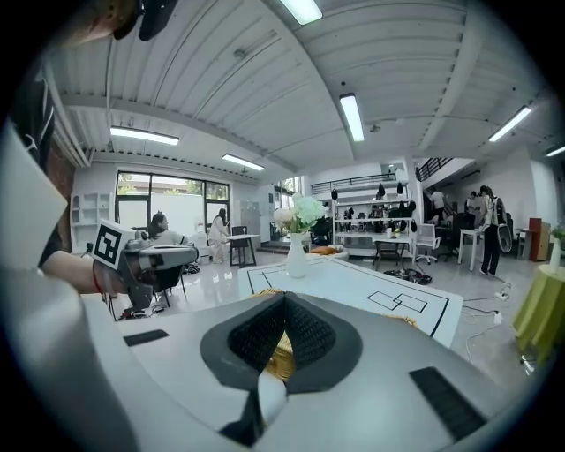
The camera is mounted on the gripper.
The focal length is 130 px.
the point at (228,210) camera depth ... 469.3 cm
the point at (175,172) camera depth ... 305.8 cm
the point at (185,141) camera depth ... 218.8 cm
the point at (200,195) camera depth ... 389.9 cm
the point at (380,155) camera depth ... 294.8 cm
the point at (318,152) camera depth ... 330.6 cm
